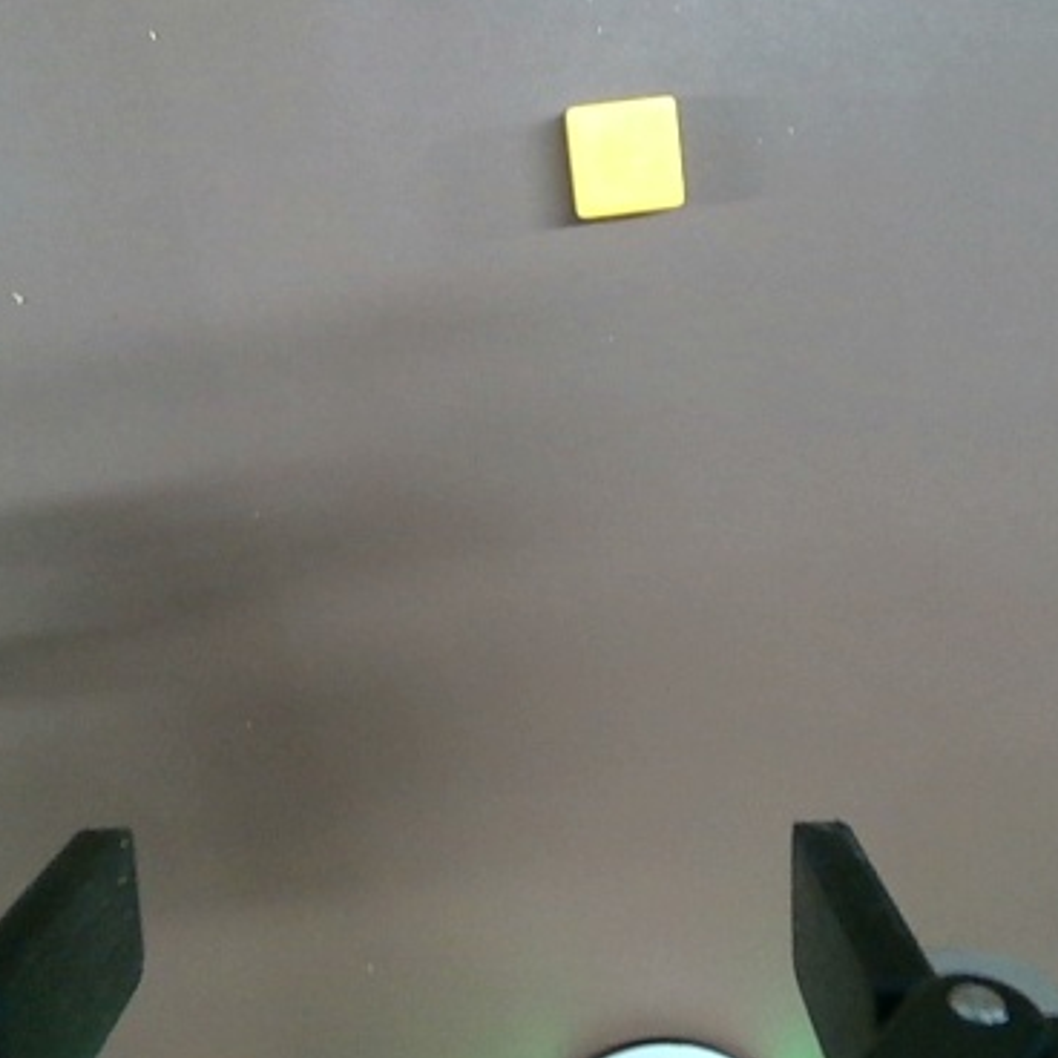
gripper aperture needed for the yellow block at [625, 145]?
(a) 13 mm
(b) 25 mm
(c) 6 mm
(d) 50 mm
d
